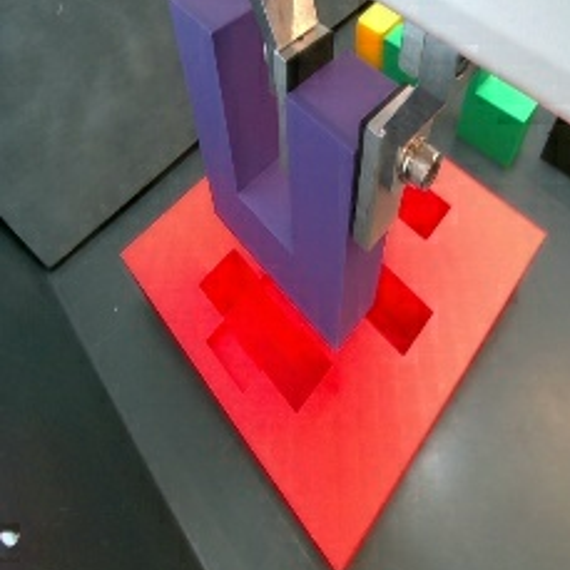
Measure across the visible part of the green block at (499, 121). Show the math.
True size: about 6.1 cm
Opposite edges: (463, 103), (523, 133)
Size in pixels = sqrt((523 - 463)^2 + (133 - 103)^2) = 67 px
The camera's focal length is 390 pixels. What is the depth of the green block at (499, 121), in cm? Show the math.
Depth = focal length * true size / size in pixels = 390 * 6.1 / 67 = 35.5 cm
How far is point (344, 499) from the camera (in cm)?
21.9
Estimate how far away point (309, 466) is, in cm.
22.7
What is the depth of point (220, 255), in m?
0.295
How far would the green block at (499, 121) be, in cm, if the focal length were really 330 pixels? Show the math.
Depth = focal length * true size / size in pixels = 330 * 6.1 / 67 = 30.0 cm
